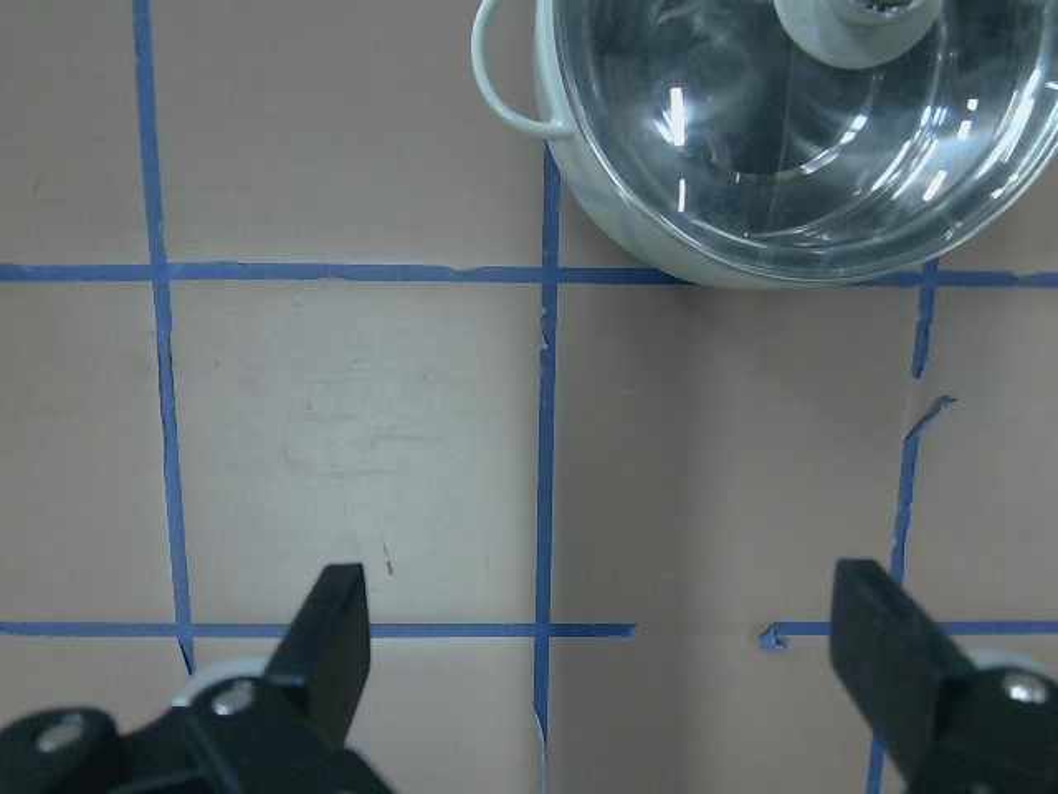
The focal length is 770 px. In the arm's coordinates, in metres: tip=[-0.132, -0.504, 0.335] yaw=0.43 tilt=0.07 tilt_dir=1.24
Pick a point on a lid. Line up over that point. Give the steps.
Lid: pixel (787, 164)
Going straight down, the gripper lands at: (546, 375)
Gap right in the picture ≈ 0.132 m
Gap up in the picture ≈ 0.121 m
Picture right, in the arm's axes = (cos(yaw), sin(yaw)) = (cos(0.43), sin(0.43)) = (0.909, 0.417)
Picture up, in the arm's axes = (-sin(yaw), cos(yaw)) = (-0.417, 0.909)
Move = gap right · picture right + gap up · picture up = 0.132 · (0.909, 0.417) + 0.121 · (-0.417, 0.909) = (0.070, 0.165) m
New position = tip + move = (-0.132, -0.504) + (0.070, 0.165) = (-0.062, -0.339) m
Distance to move = √(0.070² + 0.165²) = 0.179 m
Lined up before the move (within 0.02 m)? 0.179 ≥ 0.02, so no
